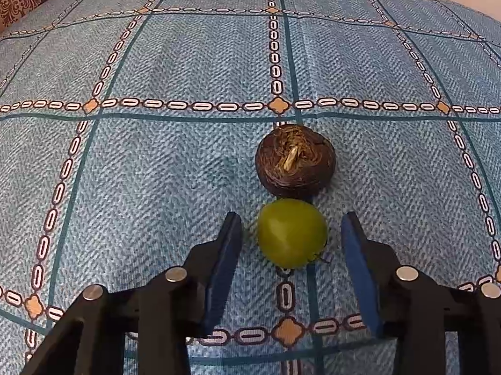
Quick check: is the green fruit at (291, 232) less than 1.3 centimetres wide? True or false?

False

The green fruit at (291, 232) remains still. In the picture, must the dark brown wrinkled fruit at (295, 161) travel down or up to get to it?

Down

